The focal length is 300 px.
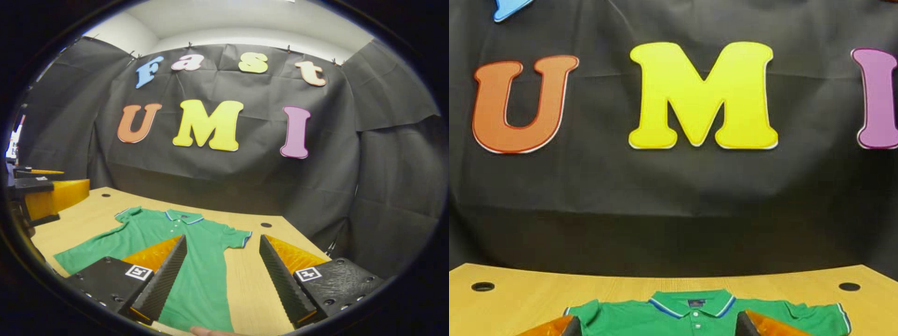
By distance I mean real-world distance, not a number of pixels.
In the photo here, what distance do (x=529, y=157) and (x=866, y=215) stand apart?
2.811 feet

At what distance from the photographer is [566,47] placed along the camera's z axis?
0.641 metres

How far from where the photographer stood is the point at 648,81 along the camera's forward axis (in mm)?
642

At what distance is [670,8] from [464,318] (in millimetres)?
872

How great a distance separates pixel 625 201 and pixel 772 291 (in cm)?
38.5

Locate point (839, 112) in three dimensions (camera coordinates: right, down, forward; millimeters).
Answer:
(412, -162, 653)

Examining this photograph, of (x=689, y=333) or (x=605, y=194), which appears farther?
(x=605, y=194)

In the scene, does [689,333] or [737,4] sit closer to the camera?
[689,333]

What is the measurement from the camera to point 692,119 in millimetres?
644

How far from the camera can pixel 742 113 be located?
64.6 centimetres

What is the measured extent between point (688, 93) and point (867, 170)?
1.660 feet

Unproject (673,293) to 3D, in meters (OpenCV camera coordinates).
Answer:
(0.001, 0.277, 0.531)

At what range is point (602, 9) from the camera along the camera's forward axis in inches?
25.26

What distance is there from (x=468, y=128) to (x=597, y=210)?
0.423 metres

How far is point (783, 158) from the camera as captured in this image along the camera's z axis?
0.649 metres

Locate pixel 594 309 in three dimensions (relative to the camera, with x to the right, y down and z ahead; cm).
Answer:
(-13.4, 27.2, 44.0)

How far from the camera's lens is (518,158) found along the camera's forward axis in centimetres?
63.1

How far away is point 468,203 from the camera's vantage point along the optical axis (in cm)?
62.3

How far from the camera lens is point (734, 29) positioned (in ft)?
2.129

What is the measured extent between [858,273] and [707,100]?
60.0cm

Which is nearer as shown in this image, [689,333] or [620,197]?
[689,333]
